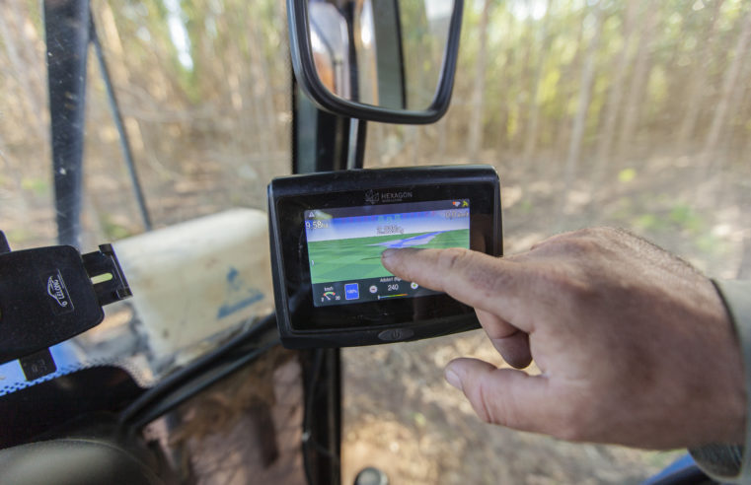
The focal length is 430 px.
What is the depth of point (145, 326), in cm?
30.8
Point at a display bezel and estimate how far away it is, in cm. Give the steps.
Pixel: (378, 308)
Endpoints: (285, 286), (494, 223)
Size in the image = sqrt((494 - 285)**2 + (286 - 223)**2) = 218 px
Actual size ~ 14.4 cm
Distance = focal length * actual size / size in the image = 430 * 14.4 / 218 = 28.4 cm
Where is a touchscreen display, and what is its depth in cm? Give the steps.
Pixel: (369, 239)
Endpoints: (310, 270), (468, 215)
Size in the image = sqrt((468 - 310)**2 + (270 - 215)**2) = 167 px
Actual size ~ 10.9 cm
Distance = focal length * actual size / size in the image = 430 * 10.9 / 167 = 28.1 cm
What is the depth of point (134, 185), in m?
0.33
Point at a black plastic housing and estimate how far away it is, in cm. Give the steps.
Pixel: (385, 311)
Endpoints: (274, 296), (499, 197)
Size in the image = sqrt((499 - 274)**2 + (296 - 197)**2) = 246 px
Actual size ~ 16.1 cm
Distance = focal length * actual size / size in the image = 430 * 16.1 / 246 = 28.1 cm
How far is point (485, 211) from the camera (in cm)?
28.2
